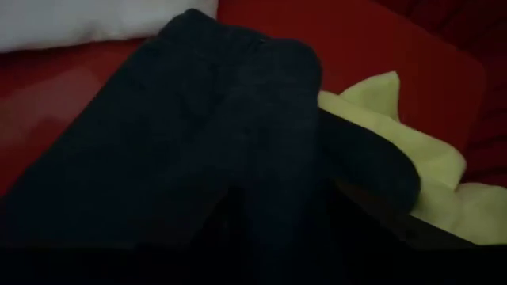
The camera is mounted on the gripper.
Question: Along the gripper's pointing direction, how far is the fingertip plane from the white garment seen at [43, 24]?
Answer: 4.3 in

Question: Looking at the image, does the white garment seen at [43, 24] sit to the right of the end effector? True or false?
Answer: false

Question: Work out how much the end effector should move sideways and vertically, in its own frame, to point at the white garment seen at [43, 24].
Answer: 6.5 in left; 2.8 in up

